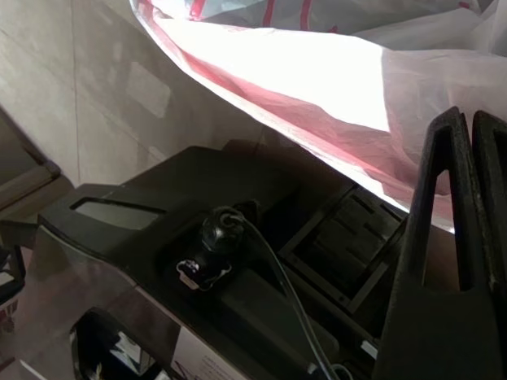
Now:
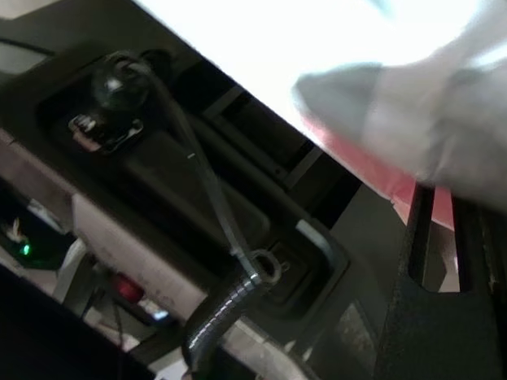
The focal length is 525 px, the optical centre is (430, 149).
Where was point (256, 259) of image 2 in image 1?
[335, 371]
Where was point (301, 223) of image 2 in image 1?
[364, 343]
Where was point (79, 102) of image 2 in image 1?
[186, 249]
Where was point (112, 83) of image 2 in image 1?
[218, 231]
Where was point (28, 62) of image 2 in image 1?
[146, 220]
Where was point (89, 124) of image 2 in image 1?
[195, 266]
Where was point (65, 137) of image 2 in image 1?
[173, 280]
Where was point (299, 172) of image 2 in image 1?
[360, 298]
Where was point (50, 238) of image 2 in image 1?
out of view
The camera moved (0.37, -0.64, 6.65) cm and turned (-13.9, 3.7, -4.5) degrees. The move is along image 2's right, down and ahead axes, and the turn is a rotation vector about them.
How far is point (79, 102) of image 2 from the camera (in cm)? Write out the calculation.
In image 1: (186, 249)
Lens distortion: small
Without the rotation = (186, 249) rotated by (13.9, -3.7, 4.5) degrees = (144, 101)
Parallax in x = 144 - 79 = 65 px
Pixels from centre = 144 - 430 = -286 px
Depth = (focal length * move right - pixels from centre * move ahead) / parallax = (525 * 0.37 - (-286) * 6.65) / 65 = (194.25 - (-1901.9)) / 65 = 2096.15 / 65 = 32.2 cm
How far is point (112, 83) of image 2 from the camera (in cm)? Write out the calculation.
In image 1: (218, 231)
Lens distortion: small
Without the rotation = (218, 231) rotated by (13.9, -3.7, 4.5) degrees = (178, 85)
Parallax in x = 178 - 112 = 66 px
Pixels from centre = 178 - 430 = -252 px
Depth = (focal length * move right - pixels from centre * move ahead) / parallax = (525 * 0.37 - (-252) * 6.65) / 66 = (194.25 - (-1675.8)) / 66 = 1870.05 / 66 = 28.3 cm
